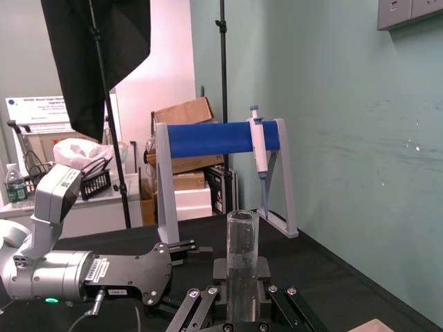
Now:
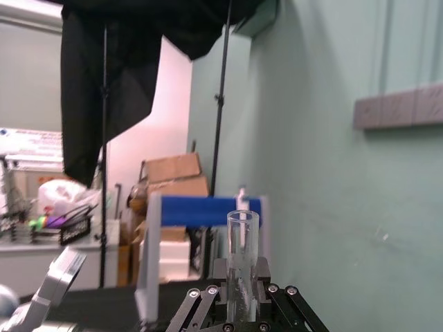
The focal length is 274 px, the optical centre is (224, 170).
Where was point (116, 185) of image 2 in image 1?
[131, 142]
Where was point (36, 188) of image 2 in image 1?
[51, 149]
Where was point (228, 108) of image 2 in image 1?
[232, 39]
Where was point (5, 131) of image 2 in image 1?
[13, 101]
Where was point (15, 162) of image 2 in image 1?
[27, 126]
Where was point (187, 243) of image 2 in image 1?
[207, 189]
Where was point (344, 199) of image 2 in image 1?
[368, 116]
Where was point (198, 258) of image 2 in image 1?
[220, 202]
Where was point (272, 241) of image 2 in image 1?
[292, 174]
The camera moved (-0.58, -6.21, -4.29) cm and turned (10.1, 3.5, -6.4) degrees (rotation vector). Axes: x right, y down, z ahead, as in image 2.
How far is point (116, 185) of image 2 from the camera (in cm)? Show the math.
In image 1: (131, 142)
Lens distortion: small
With the camera's turn undone = (131, 142) rotated by (-10.1, -3.5, 6.4) degrees = (114, 179)
Parallax in y = 179 - 185 = -6 px, too small to triangulate
Depth by eye ~ 255.1 cm
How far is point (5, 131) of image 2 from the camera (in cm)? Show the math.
In image 1: (13, 101)
Lens distortion: small
With the camera's turn undone = (13, 101) rotated by (-10.1, -3.5, 6.4) degrees = (0, 124)
Parallax in y = 124 - 131 = -7 px, too small to triangulate
Depth by eye ~ 234.0 cm
